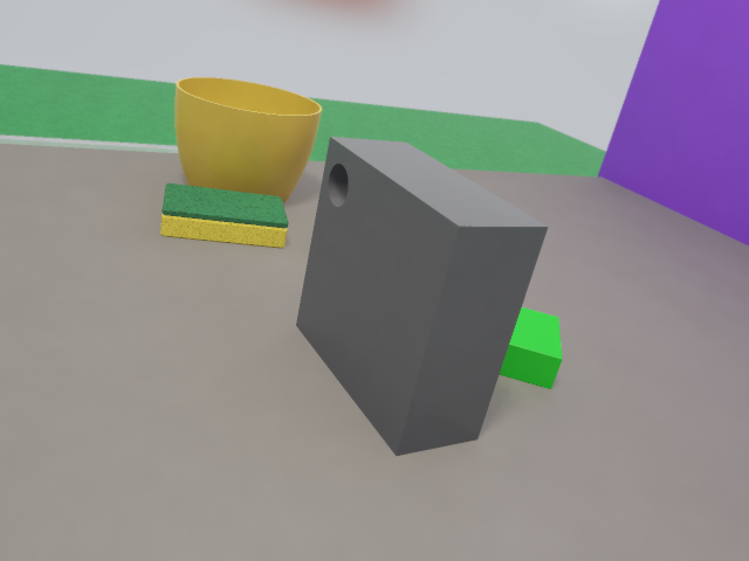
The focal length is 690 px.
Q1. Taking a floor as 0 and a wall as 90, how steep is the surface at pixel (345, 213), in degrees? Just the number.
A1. 89

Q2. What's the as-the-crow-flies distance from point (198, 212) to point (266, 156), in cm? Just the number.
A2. 11.0

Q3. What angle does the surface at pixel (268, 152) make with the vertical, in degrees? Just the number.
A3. 6

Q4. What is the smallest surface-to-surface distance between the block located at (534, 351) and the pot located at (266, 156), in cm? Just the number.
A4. 28.4

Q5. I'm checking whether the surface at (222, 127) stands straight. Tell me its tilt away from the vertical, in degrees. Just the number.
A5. 3

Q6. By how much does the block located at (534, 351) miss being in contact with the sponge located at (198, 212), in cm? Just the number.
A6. 21.8

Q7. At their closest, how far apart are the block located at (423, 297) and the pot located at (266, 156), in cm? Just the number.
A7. 22.2

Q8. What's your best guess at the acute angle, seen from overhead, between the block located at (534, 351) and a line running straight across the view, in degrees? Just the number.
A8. 78

